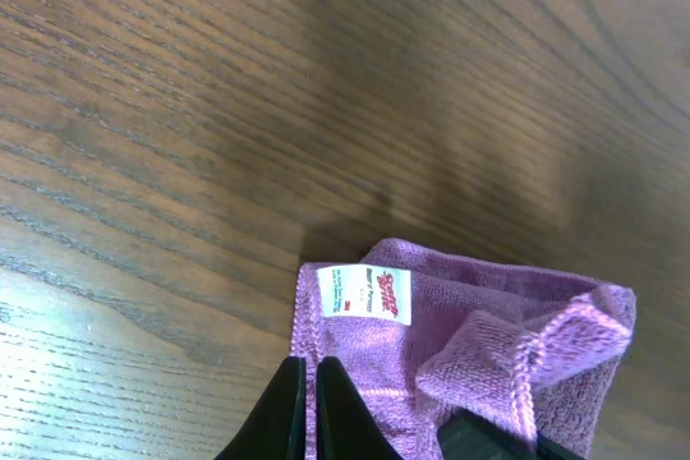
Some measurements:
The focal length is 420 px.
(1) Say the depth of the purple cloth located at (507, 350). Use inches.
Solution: Looks like 4.8 inches.
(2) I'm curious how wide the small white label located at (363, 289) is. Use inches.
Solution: Around 0.8 inches across.
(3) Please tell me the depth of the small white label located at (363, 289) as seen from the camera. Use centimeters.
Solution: The camera is 16.5 centimeters from the small white label located at (363, 289).
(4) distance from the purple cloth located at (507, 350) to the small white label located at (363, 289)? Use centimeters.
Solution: Somewhere around 5.8 centimeters.
